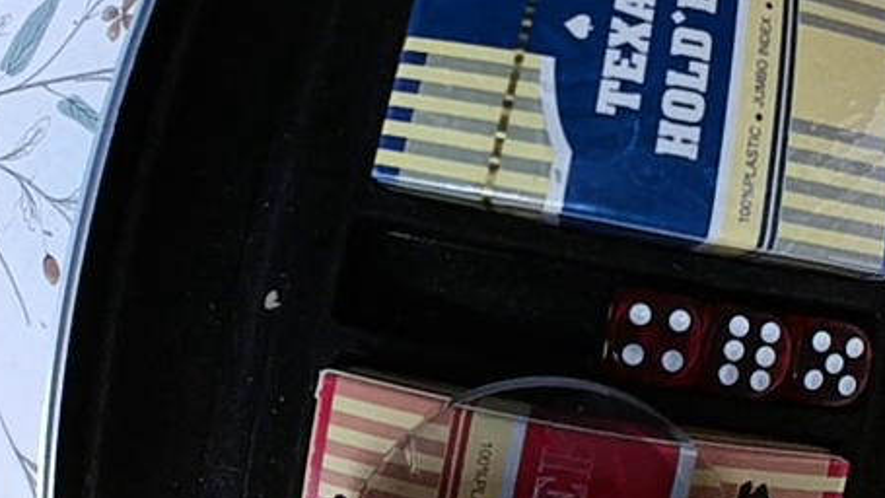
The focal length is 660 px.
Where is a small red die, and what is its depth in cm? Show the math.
Location: (656, 333)
Endpoints: (609, 331), (701, 344)
Size in the image = sqrt((701 - 609)**2 + (344 - 331)**2) = 93 px
Real size ~ 1.6 cm
Depth = focal length * real size / size in the image = 660 * 1.6 / 93 = 11.4 cm
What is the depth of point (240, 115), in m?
0.128
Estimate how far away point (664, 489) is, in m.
0.091
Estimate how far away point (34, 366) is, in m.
0.133
